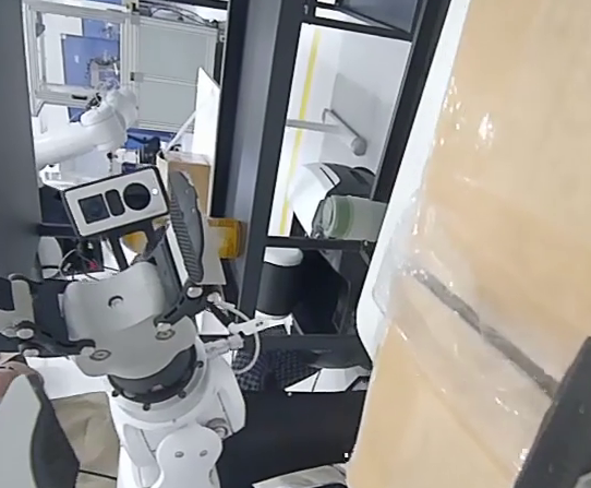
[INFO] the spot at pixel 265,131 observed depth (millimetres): 648
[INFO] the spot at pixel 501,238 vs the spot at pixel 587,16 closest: spot at pixel 587,16
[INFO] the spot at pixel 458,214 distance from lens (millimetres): 159
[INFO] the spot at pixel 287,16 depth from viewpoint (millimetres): 599
